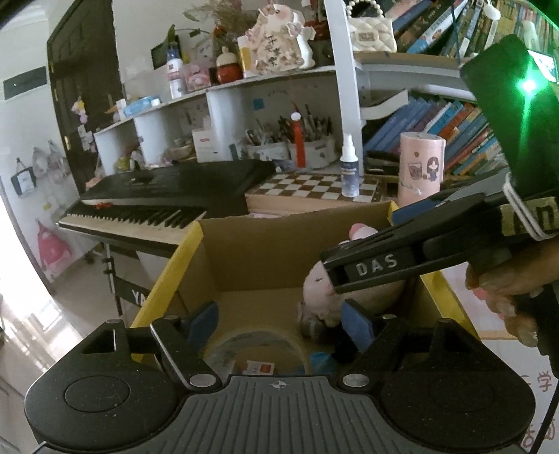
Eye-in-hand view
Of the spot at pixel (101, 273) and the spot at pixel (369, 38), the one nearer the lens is the spot at pixel (369, 38).
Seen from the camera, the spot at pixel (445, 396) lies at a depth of 1.8 inches.
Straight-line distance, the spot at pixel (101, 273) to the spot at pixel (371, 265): 91.5 inches.
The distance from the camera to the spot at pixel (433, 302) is 7.1 inches.
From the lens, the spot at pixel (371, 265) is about 5.0 inches away.
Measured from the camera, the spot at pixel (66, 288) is 67.9 inches away.
